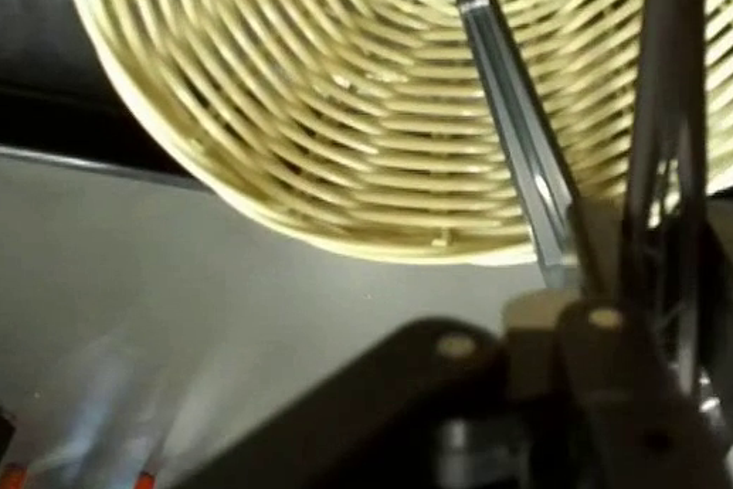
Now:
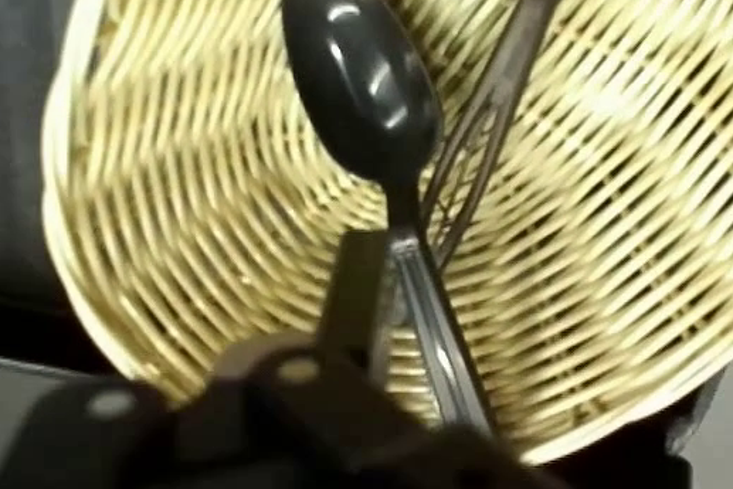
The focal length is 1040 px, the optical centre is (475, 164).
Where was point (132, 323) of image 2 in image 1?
[171, 95]
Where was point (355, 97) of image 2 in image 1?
out of view
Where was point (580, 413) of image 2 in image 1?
hidden
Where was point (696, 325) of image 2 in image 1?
out of view
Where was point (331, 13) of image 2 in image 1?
out of view
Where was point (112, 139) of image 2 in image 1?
out of view
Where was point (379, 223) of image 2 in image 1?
out of view
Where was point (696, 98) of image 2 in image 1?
out of view
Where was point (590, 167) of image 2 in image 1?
out of view
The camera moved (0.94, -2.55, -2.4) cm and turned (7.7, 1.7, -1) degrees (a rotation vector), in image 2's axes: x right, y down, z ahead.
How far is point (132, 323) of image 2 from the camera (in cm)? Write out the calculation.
In image 1: (171, 95)
Lens distortion: small
Corrected for the turn = (171, 95) rotated by (-7.7, -1.7, 1) degrees = (137, 229)
Shift in y = 229 - 323 = -94 px
Pixels from centre = 229 - 164 = 65 px
Depth = (focal length × move down - pixels from centre × move ahead) / shift = (1040 × (-2.55) - 65 × (-2.4)) / (-94) = (-2652 - (-156)) / (-94) = -2496 / (-94) = 26.6 cm
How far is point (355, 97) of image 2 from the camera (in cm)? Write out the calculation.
In image 1: out of view, so can't triangulate
Estimated depth ≈ 25.4 cm
